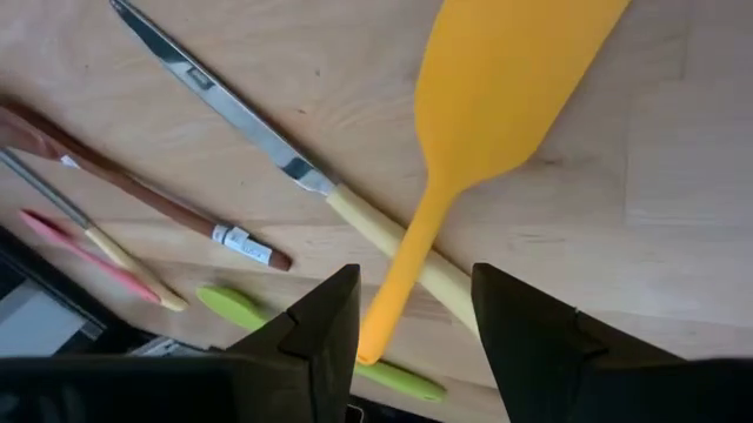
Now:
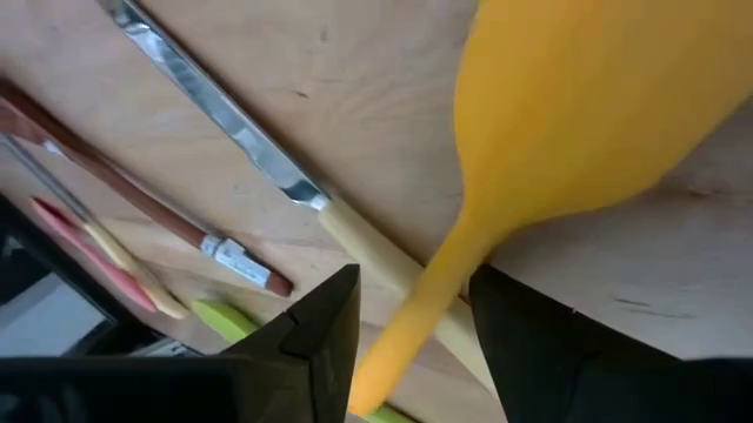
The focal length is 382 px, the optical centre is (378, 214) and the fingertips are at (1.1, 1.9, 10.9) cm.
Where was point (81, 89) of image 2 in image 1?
[104, 109]
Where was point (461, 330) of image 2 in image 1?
[442, 278]
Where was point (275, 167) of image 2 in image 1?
[290, 163]
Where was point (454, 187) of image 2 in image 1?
[417, 168]
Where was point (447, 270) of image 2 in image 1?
[423, 228]
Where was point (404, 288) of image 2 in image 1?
[392, 249]
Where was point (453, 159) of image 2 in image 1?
[415, 144]
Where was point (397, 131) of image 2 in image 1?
[373, 133]
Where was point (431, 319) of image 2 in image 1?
[415, 272]
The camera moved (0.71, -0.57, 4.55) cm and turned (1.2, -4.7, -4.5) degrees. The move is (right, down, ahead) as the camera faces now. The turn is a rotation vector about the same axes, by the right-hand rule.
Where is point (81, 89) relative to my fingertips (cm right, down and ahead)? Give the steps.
Match in image 1: (104, 109)
Lens distortion: small
Without the rotation = (104, 109) rotated by (-1.2, 4.7, 4.5) degrees = (158, 104)
Parallax in x = 158 - 81 = 77 px
Pixels from centre = 158 - 378 = -220 px
Depth = (focal length × move right - pixels from centre × move ahead) / parallax = (382 × 0.71 - (-220) × 4.55) / 77 = (271.22 - (-1001)) / 77 = 1272.22 / 77 = 16.5 cm
Right of the camera ≈ -13.0 cm
Down from the camera ≈ -5.5 cm
From the fingertips = (right, down, depth) - fingertips = (-13.0, -5.5, 16.5) - (1.1, 1.9, 10.9) = (-14.1, -7.4, 5.6) cm
Between the fingers? no
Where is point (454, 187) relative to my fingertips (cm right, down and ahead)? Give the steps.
Match in image 1: (417, 168)
Lens distortion: small
Without the rotation = (417, 168) rotated by (-1.2, 4.7, 4.5) degrees = (452, 180)
Parallax in y = 180 - 187 = -7 px, too small to triangulate
Depth by eye ≈ 9.9 cm
Right of the camera = (x - centre x) × depth / focal length = (454 - 378) × 9.9 / 382 = 2.0 cm
Down from the camera = (y - centre y) × depth / focal length = (187 - 214) × 9.9 / 382 = -0.7 cm
From the fingertips = (right, down, depth) - fingertips = (2.0, -0.7, 9.9) - (1.1, 1.9, 10.9) = (0.9, -2.6, -1.0) cm
Between the fingers? no
